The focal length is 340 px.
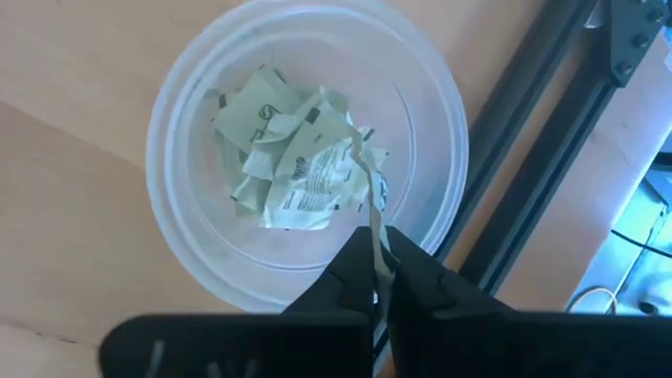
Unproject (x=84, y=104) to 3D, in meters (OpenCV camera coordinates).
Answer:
(-0.116, -0.039, 0.158)

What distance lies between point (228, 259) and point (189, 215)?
0.02m

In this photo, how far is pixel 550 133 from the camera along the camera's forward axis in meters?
0.24

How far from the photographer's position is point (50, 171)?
0.521 feet

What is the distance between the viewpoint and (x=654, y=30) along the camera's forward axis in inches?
9.12

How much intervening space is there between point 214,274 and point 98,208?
0.10 meters

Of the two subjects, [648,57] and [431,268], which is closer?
[431,268]

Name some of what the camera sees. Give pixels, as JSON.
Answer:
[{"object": "pale packet", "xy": [375, 214]}, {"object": "clear tub", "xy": [201, 74]}]

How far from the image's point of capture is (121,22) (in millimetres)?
156

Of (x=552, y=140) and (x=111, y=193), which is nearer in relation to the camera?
(x=111, y=193)

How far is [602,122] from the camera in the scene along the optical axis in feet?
0.85

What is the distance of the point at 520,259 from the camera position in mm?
262

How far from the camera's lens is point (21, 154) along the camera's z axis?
6.08 inches

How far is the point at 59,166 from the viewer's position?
0.16m

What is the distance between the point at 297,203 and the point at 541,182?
0.18 m

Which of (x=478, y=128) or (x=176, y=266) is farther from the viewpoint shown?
(x=478, y=128)

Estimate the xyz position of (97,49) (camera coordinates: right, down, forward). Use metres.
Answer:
(-0.108, -0.064, 0.155)

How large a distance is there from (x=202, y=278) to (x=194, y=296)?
0.10 meters
